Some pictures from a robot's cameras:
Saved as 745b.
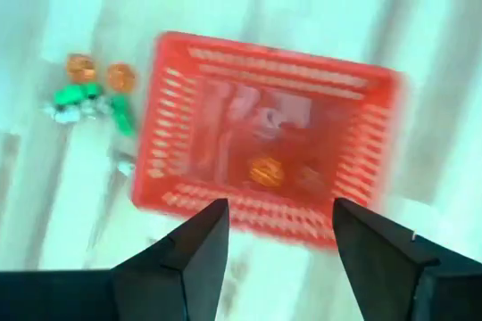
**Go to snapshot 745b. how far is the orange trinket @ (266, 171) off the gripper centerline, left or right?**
4mm left

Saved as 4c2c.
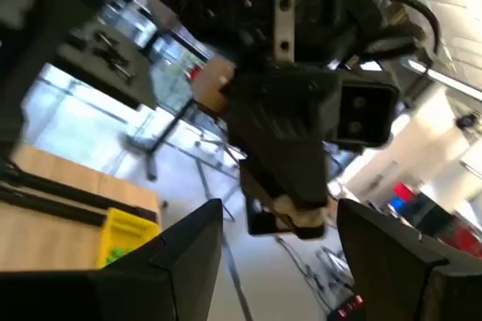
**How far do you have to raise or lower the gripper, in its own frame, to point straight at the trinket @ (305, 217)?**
12mm down

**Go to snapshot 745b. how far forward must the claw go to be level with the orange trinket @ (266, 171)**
119mm

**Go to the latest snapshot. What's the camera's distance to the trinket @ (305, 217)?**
127mm

